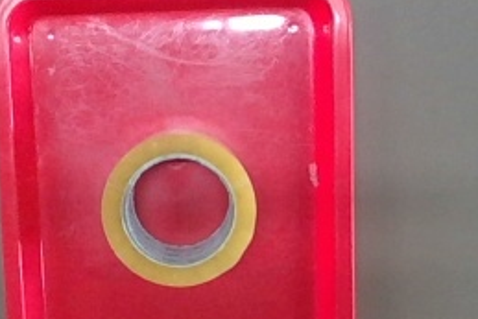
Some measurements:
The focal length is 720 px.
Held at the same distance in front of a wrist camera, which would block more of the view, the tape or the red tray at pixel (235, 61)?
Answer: the red tray
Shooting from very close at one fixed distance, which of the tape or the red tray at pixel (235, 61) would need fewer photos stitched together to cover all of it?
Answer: the tape
